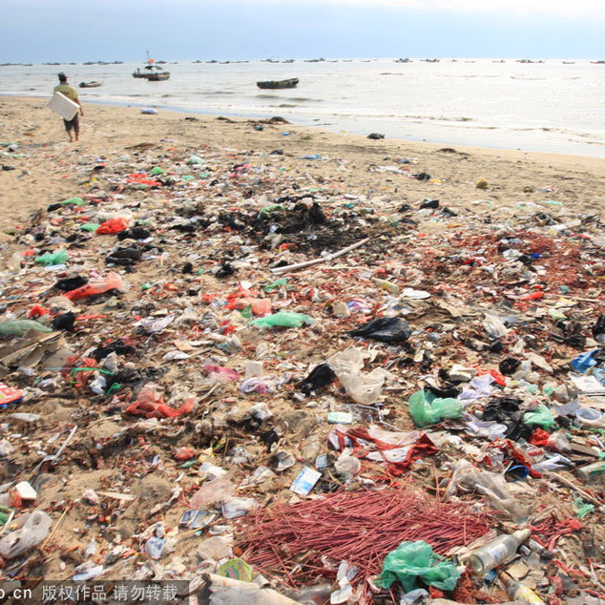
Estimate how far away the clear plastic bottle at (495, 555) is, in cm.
200.6
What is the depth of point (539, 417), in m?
2.893
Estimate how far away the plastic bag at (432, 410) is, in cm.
295.7
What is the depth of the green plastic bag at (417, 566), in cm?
191.6
